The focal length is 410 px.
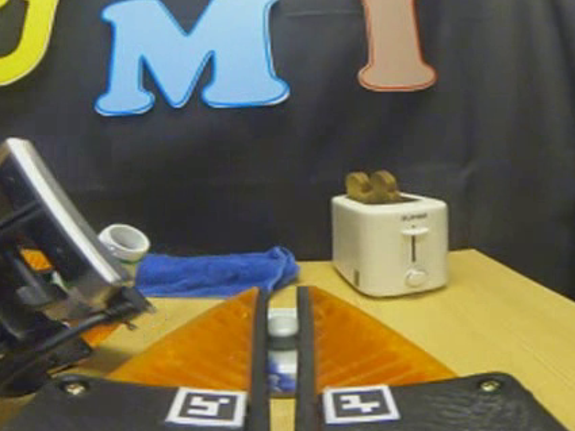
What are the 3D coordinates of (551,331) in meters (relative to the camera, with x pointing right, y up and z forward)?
(0.309, -0.169, 0.375)

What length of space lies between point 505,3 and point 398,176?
0.471 meters

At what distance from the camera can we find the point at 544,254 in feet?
2.233

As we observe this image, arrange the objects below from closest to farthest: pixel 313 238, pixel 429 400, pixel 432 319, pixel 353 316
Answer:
pixel 429 400 → pixel 353 316 → pixel 432 319 → pixel 313 238

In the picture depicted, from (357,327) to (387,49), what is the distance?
0.715 meters

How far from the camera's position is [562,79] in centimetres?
60.2

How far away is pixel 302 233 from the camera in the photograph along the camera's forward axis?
2.507 feet

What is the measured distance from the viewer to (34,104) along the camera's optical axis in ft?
2.327

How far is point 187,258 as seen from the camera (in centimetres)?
71.5

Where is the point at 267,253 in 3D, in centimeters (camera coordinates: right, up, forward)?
(-3.5, -7.8, 73.8)

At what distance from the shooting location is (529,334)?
386 millimetres

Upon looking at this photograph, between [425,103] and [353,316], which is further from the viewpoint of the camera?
[425,103]

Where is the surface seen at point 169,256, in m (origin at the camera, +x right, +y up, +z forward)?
(-0.225, -0.094, 0.772)

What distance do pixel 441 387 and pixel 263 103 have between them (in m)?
0.700

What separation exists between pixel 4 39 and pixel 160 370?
975 millimetres

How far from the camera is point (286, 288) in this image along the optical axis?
65.9 cm

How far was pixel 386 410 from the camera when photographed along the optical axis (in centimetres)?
7.0

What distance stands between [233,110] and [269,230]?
0.259m

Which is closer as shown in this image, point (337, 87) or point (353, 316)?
point (353, 316)

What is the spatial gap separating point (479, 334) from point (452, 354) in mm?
63

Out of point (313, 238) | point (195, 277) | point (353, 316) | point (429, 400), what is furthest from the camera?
point (313, 238)

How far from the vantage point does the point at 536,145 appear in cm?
65.6

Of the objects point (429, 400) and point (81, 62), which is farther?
point (81, 62)
